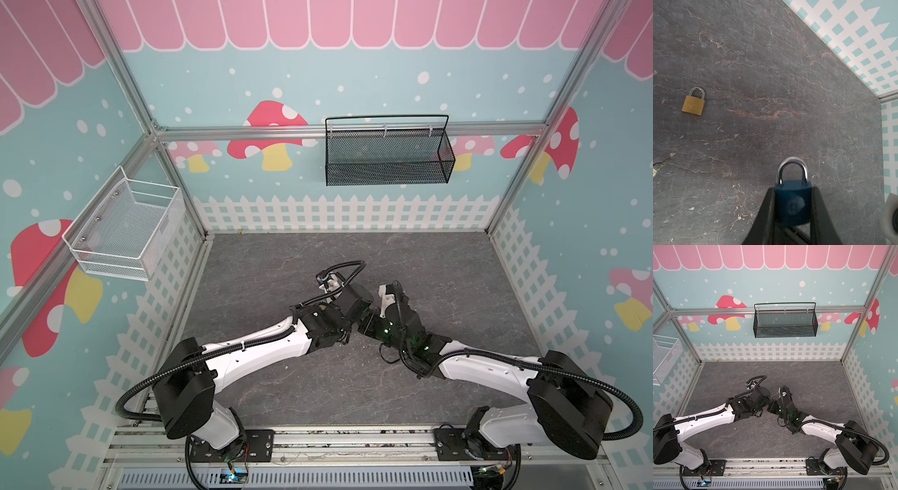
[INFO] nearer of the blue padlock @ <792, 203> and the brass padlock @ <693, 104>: The blue padlock.
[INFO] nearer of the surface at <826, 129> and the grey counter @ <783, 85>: The grey counter @ <783, 85>.
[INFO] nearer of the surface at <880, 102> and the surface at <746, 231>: The surface at <746, 231>.
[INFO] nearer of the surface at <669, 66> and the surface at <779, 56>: The surface at <669, 66>.
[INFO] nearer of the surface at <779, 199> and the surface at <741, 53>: The surface at <779, 199>.
